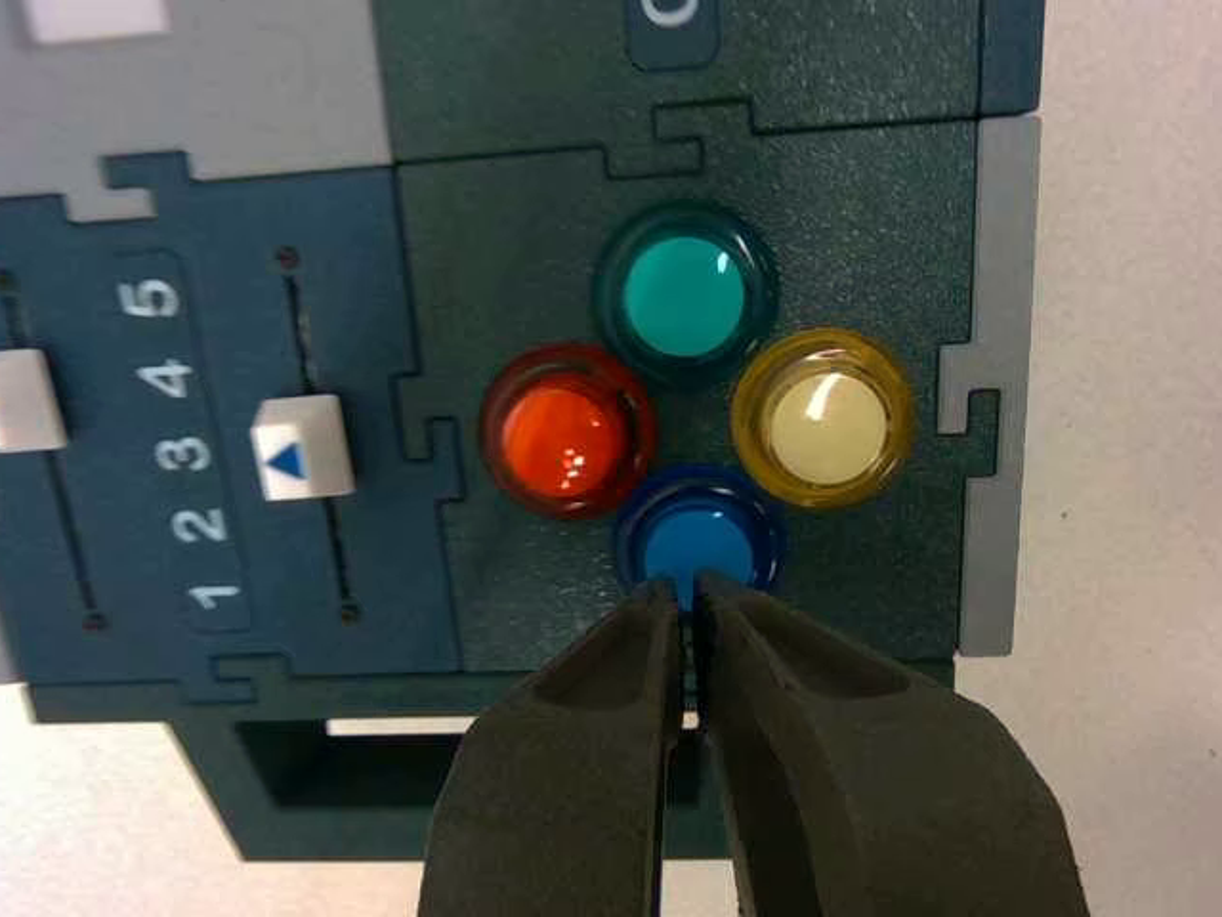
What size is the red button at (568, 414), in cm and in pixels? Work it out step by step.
True size ≈ 3.1 cm
Endpoints: (568, 344), (568, 516)
Size in pixels = 516 − 344 = 172 px
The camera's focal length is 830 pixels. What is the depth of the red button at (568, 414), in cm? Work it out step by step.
Distance from the camera = focal length × true size ÷ size in pixels = 830 × 3.1 ÷ 172 = 15.0 cm
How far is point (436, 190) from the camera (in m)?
0.143
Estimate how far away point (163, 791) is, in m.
0.285
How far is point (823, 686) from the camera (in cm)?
9.1
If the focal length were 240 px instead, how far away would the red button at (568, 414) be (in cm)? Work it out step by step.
Distance from the camera = focal length × true size ÷ size in pixels = 240 × 3.1 ÷ 172 = 4.3 cm
